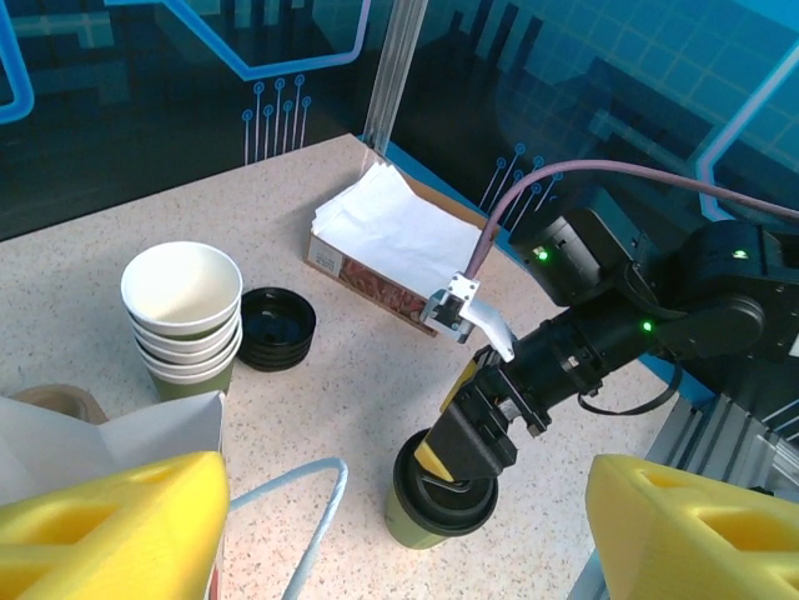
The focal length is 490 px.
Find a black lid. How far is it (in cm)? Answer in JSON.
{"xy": [451, 509], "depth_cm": 37.6}
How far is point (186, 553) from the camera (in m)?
0.079
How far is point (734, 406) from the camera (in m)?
0.693
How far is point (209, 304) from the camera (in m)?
0.403
